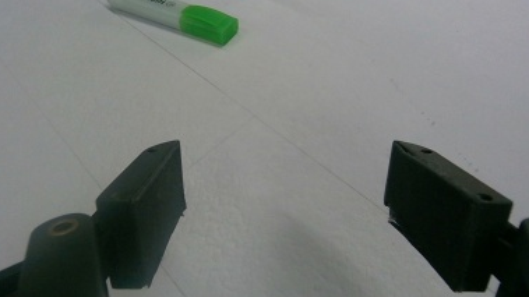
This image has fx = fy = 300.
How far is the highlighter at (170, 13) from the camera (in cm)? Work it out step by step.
Real span ≈ 2.1 cm
Endpoints: (167, 25), (175, 0)
Apparent span = √((175 − 167)² + (25 − 0)²) = 26 px
Distance = focal length × real span ÷ apparent span = 300 × 2.1 ÷ 26 = 24.2 cm
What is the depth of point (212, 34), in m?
0.225
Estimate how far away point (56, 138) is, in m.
0.181
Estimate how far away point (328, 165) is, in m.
0.168
